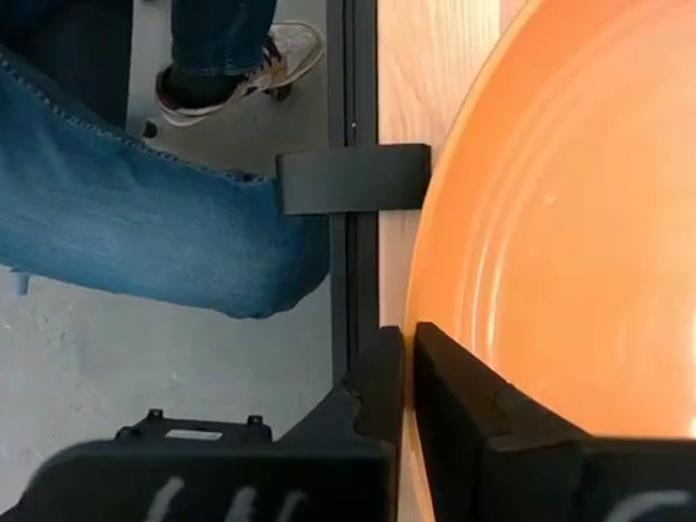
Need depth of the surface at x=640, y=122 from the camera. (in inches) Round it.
approximately 5 inches

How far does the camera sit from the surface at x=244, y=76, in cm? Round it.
approximately 82 centimeters

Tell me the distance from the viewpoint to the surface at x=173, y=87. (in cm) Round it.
approximately 80 centimeters

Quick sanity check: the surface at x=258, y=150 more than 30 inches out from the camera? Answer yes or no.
yes

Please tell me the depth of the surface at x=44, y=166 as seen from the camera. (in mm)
approximately 392 millimeters

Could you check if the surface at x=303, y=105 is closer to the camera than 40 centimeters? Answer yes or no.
no

